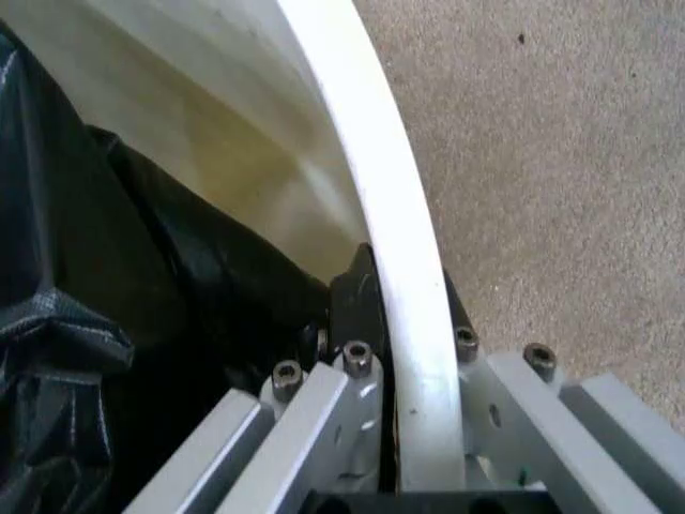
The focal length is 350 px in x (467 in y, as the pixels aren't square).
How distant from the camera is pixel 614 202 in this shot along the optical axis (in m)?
0.321

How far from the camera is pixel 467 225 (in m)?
0.345

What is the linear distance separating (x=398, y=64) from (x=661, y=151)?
0.253m

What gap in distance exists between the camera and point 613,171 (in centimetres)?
32.2

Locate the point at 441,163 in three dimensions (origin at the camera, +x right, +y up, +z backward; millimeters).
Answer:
(106, 72, -352)

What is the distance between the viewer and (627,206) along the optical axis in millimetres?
319

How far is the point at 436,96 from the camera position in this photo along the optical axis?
0.356 meters

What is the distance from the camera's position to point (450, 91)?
0.353 meters

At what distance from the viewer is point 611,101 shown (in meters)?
0.324

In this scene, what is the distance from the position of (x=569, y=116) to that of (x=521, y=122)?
44mm

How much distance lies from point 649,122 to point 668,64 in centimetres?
4.3

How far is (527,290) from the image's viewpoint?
332 mm

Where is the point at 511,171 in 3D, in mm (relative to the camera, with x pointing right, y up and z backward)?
(171, 63, -339)

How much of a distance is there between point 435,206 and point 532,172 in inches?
3.75

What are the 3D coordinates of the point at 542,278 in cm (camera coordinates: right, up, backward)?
(19.6, -1.5, -32.9)

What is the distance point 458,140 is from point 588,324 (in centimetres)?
17.9

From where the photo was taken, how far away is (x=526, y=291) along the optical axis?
1.088 ft

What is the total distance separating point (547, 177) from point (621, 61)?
0.105 m
